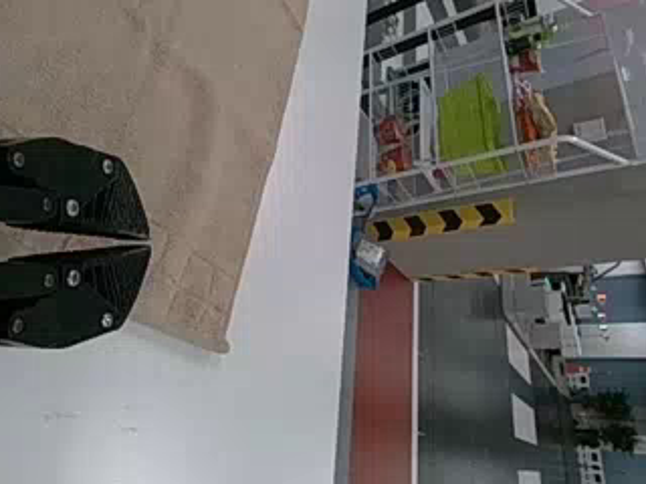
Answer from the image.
Q: Need depth of the spot at pixel (533, 152) from the camera. A rough figure will do. Reply in plain English.
A: The spot at pixel (533, 152) sits 1.6 metres from the camera.
Q: Need depth of the spot at pixel (420, 347) from the camera. A rough figure will do. Reply in plain English.
A: The spot at pixel (420, 347) sits 3.3 metres from the camera.
Q: Need depth of the spot at pixel (17, 396) from the camera. A rough figure will do. Reply in plain English.
A: The spot at pixel (17, 396) sits 0.2 metres from the camera.
